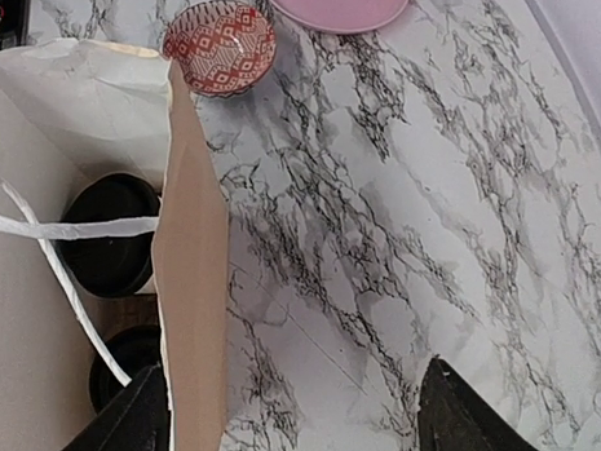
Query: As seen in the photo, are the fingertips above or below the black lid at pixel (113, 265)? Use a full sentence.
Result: The fingertips appear below the black lid at pixel (113, 265) in the photo.
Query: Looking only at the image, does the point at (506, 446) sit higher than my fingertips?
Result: No.
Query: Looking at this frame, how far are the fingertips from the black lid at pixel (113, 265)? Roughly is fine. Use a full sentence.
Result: The black lid at pixel (113, 265) sits 0.22 meters from the gripper's fingertips.
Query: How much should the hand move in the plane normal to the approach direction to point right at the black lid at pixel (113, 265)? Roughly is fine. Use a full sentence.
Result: In the gripper's frame, pointing the fingers straight at the black lid at pixel (113, 265) calls for a shift of 0.12 meters left and 0.09 meters down.
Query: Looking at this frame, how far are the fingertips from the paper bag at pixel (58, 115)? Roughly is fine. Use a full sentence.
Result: The paper bag at pixel (58, 115) sits 0.20 meters from the gripper's fingertips.
